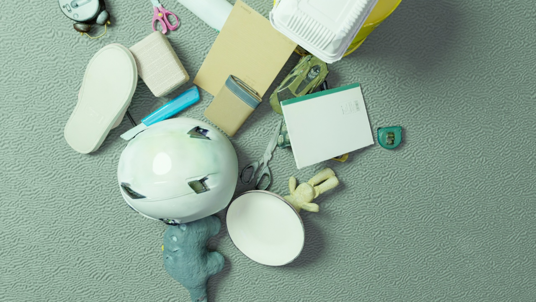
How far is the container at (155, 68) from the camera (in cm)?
82.2
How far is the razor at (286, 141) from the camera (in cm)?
87.4
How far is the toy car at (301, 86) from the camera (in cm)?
84.9
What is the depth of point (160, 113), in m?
0.852
